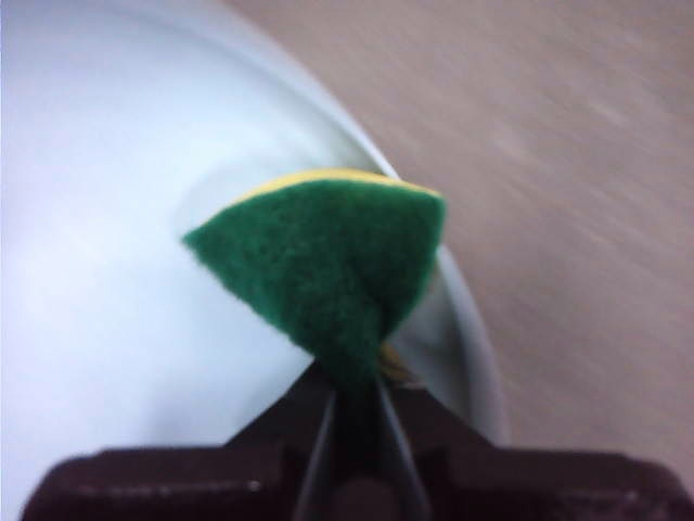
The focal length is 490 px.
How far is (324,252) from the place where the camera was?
4.11 inches

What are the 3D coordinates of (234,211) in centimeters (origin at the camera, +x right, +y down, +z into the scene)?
(-2.7, -1.1, 11.0)

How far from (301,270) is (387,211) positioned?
0.078 ft

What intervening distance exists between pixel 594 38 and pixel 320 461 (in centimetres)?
42.3

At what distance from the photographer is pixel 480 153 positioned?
34.0cm

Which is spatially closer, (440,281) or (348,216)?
(348,216)

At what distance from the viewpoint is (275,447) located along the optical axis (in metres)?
0.060

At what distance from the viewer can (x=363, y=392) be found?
107 millimetres

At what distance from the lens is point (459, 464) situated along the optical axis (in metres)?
0.057

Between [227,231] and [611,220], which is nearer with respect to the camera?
[227,231]

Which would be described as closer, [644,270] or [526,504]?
[526,504]

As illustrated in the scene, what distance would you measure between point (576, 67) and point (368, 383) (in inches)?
14.32

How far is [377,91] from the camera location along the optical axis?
350 mm

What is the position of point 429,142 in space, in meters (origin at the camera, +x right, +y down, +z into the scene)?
(0.052, -0.081, 0.339)

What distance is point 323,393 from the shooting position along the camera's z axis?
0.098 m

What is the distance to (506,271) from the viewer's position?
0.309m

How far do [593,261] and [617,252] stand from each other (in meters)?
0.019

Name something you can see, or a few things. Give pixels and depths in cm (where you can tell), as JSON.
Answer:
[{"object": "cloth", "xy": [325, 266], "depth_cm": 10.4}, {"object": "plate", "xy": [107, 281]}]
